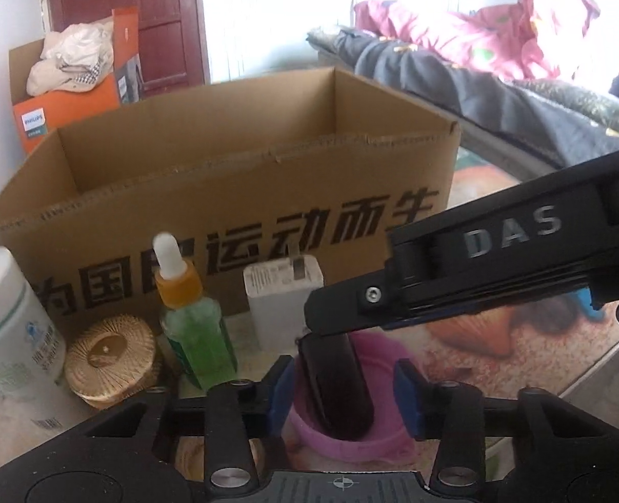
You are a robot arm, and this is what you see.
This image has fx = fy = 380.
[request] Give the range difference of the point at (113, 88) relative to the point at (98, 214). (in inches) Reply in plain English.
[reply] Looks like 34.3 in.
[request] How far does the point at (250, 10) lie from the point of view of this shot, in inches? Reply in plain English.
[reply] The depth is 66.8 in.
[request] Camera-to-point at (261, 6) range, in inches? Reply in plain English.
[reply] It's 66.9 in away.
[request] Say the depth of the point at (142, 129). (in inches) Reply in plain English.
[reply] Around 13.6 in.
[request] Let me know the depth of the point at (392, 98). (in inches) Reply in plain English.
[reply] Close to 11.2 in.
